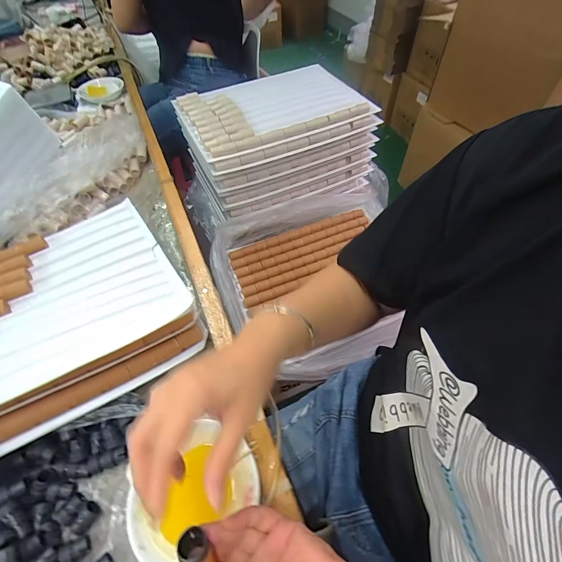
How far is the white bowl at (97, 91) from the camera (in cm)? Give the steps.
Opposite edges: (75, 92), (124, 89)
Real size: about 15.1 cm
Size in pixels = sqrt((124 - 75)^2 + (92 - 89)^2) = 49 px
Focal length: about 300 px
Depth = focal length * real size / size in pixels = 300 * 15.1 / 49 = 92.4 cm
